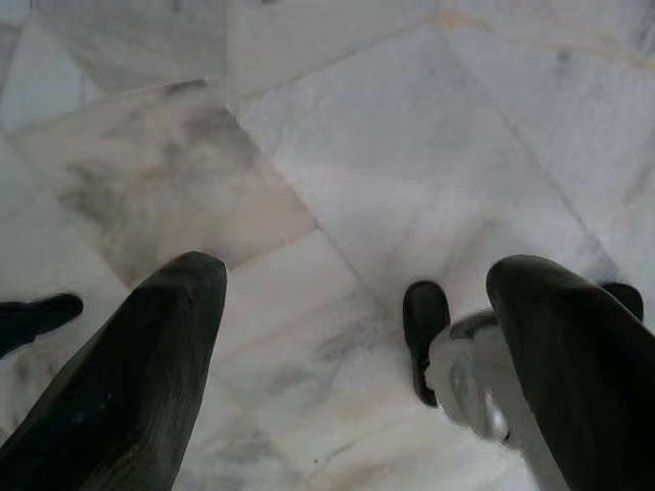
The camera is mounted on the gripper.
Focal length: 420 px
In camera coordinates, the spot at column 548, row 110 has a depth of 615 millimeters.
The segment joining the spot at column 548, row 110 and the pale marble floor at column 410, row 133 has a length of 205 millimeters.
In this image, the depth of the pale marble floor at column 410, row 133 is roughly 625 millimeters.
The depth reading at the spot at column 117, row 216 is 654 millimeters.
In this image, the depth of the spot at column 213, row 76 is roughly 638 millimeters.
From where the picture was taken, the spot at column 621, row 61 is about 608 millimeters away.
